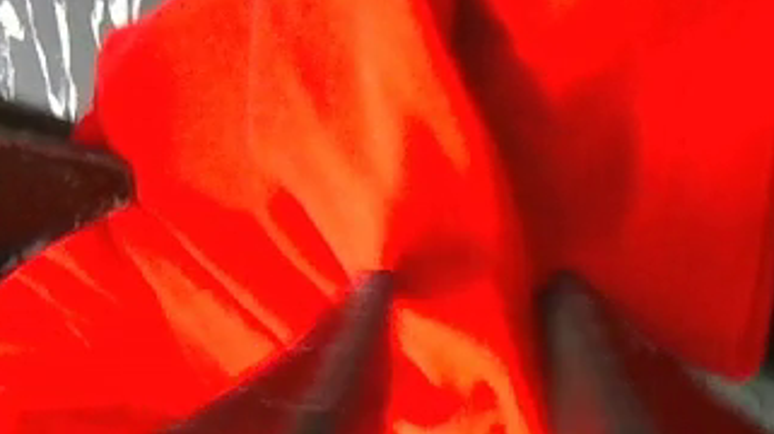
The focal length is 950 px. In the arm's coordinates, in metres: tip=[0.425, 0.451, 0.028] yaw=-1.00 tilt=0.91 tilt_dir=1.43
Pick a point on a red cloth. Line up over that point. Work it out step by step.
Red cloth: at (505, 56)
Going straight down, the gripper lands at: (468, 287)
Error right in the image ≈ 0.010 m
Error up in the image ≈ 0.039 m
Image right, in the arm's axes = (cos(yaw), sin(yaw)) = (cos(-1.00), sin(-1.00)) = (0.540, -0.841)
Image up, in the arm's axes = (-sin(yaw), cos(yaw)) = (0.841, 0.540)
Move = error right * image right + error up * image up = 0.010 * (0.540, -0.841) + 0.039 * (0.841, 0.540) = (0.038, 0.013) m
Target = tip + move = (0.425, 0.451) + (0.038, 0.013) = (0.463, 0.464) m
Length of the move = sqrt(0.038^2 + 0.013^2) = 0.040 m
Lined up to begin with (within 0.02 m)? 0.040 >= 0.02, so no
